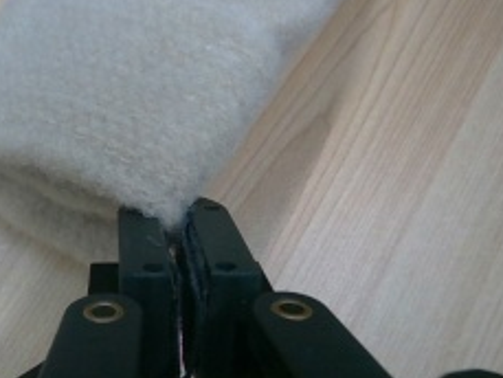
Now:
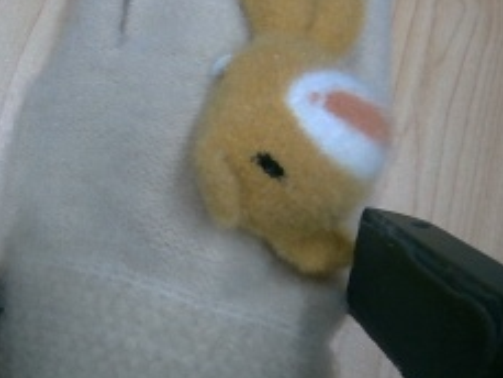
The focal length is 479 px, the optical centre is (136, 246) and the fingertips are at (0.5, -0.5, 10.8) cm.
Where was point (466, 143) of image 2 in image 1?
[425, 49]
